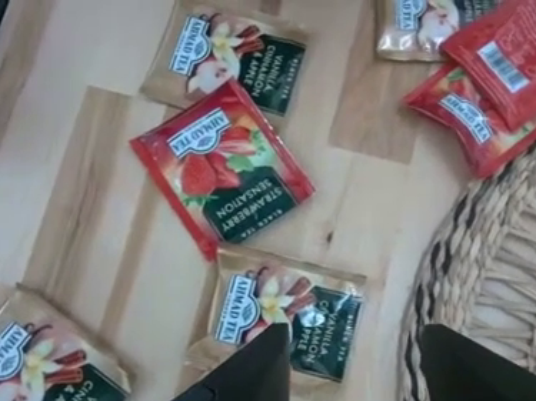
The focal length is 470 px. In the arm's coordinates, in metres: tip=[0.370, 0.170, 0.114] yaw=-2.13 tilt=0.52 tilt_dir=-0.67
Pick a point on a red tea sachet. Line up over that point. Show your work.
Red tea sachet: at (227, 173)
Where the gripper would land: (320, 337)
Offset right in the picture: about -0.047 m
Offset up in the picture: about 0.081 m
Picture right, in the arm's axes = (cos(yaw), sin(yaw)) = (cos(-2.13), sin(-2.13)) = (-0.531, -0.848)
Picture up, in the arm's axes = (-sin(yaw), cos(yaw)) = (0.848, -0.531)
Move = offset right * picture right + offset up * picture up = -0.047 * (-0.531, -0.848) + 0.081 * (0.848, -0.531) = (0.094, -0.003) m
Target = tip + move = (0.370, 0.170) + (0.094, -0.003) = (0.464, 0.167) m
Distance to move = sqrt(0.094^2 + (-0.003)^2) = 0.094 m
Already lined up (within 0.02 m)? 0.094 >= 0.02, so no
